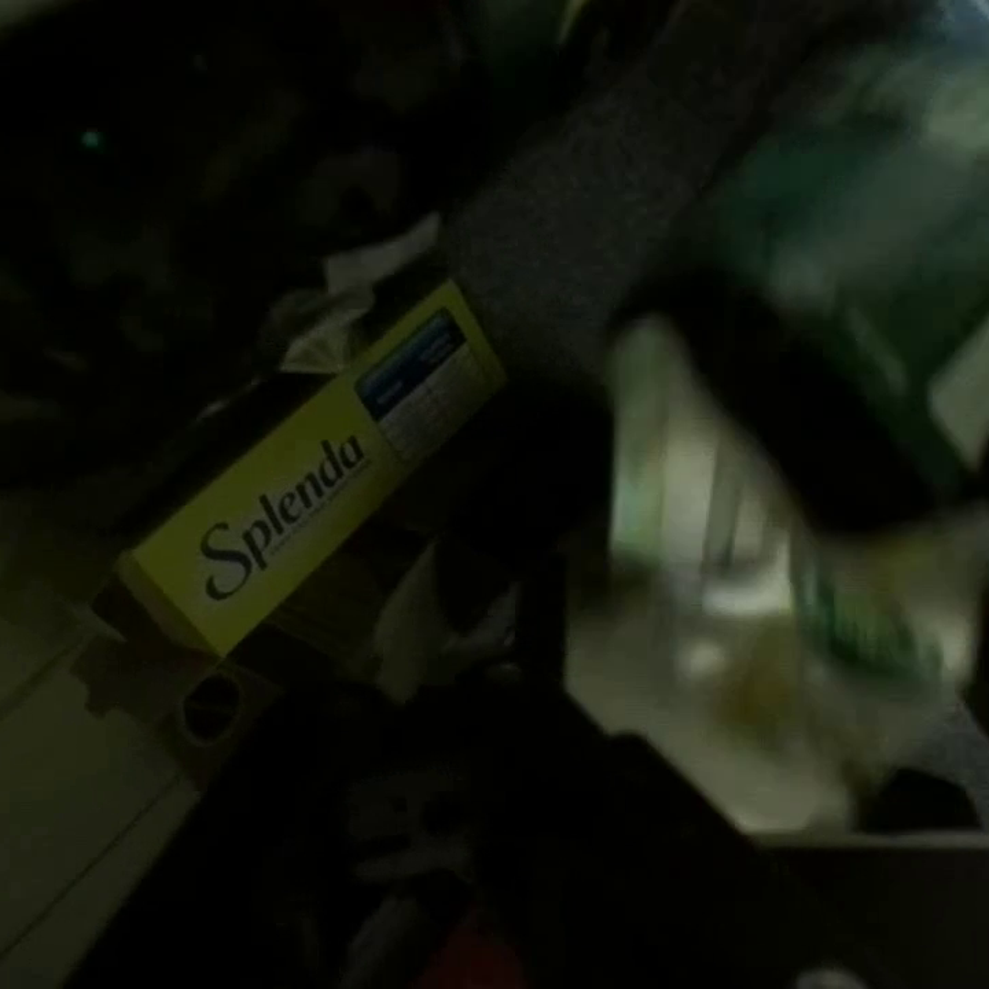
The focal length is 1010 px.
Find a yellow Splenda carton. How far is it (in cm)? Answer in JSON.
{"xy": [225, 558], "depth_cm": 31.6}
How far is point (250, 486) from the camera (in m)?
0.317
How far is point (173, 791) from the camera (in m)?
0.443
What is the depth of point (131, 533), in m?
0.303
